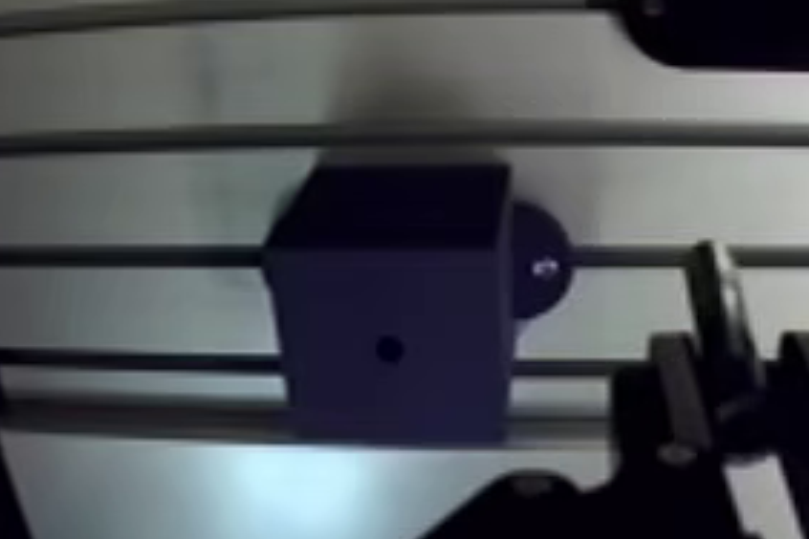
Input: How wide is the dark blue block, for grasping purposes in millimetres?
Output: 76
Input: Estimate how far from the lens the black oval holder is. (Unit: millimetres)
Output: 360
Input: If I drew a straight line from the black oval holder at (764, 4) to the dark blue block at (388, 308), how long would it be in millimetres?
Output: 161
